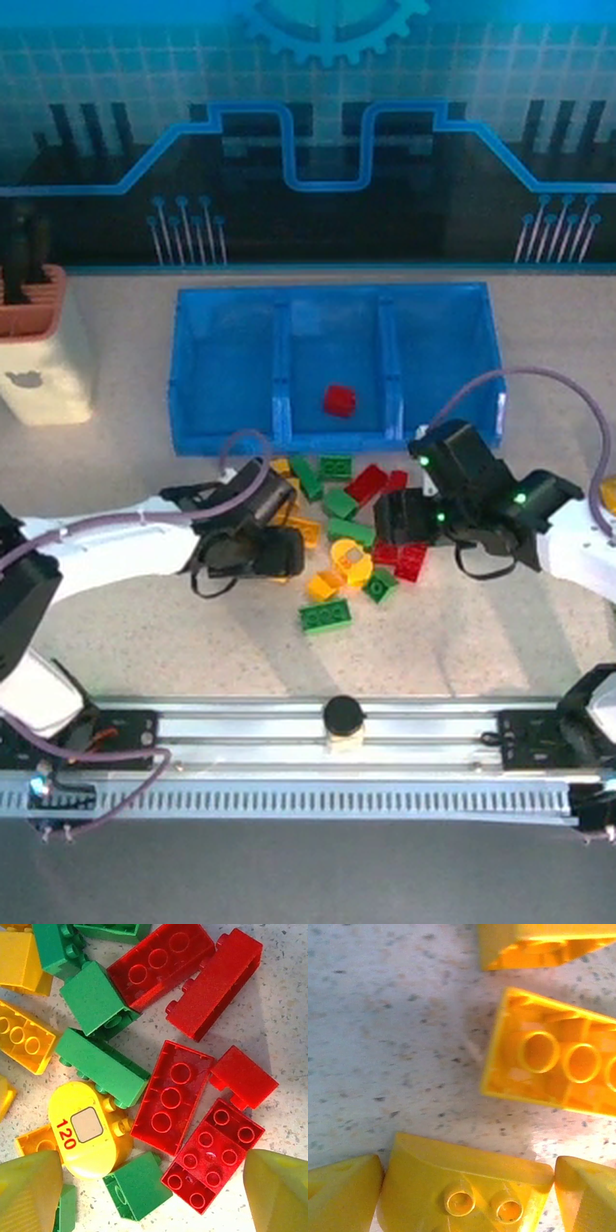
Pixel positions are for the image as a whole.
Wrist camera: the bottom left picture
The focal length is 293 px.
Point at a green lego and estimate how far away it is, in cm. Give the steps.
Position in the image: (140, 1185)
Edge pixels: (127, 1162), (151, 1210)
Span in the image = √((151 − 127)² + (1210 − 1162)²) = 54 px
True span ≈ 3.2 cm
Distance = focal length × true span ÷ span in the image = 293 × 3.2 ÷ 54 = 17.4 cm
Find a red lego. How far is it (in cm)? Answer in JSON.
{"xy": [214, 1154], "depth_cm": 16.8}
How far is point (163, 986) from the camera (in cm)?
18.5
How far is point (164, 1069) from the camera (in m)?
0.182
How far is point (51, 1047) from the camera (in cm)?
20.3
